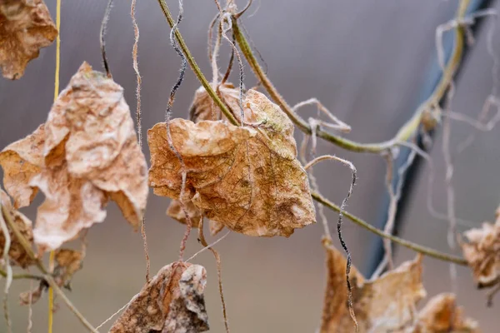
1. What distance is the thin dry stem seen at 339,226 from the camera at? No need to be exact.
about 29 cm
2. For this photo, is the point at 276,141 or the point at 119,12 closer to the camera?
the point at 276,141
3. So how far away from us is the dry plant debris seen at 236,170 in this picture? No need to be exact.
about 29 cm
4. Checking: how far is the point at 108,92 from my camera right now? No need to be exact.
about 26 cm
